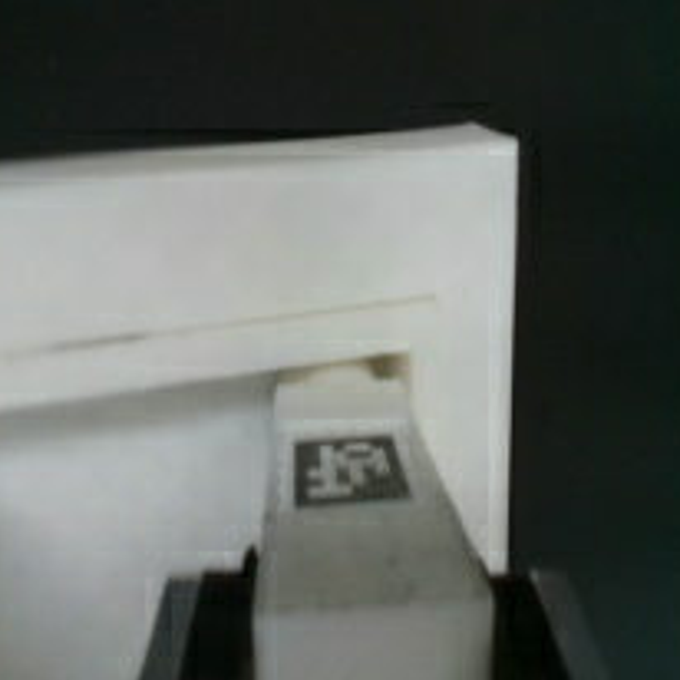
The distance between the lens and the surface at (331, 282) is 5.0 inches.
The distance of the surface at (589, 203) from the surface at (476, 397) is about 2.3 inches.
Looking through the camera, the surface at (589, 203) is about 6.5 inches away.
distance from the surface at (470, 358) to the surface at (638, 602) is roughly 4.2 inches
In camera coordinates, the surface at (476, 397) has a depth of 5.4 inches.
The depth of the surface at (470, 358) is 5.4 inches.
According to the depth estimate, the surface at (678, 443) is 7.2 inches from the camera.
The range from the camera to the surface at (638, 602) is 7.6 inches.
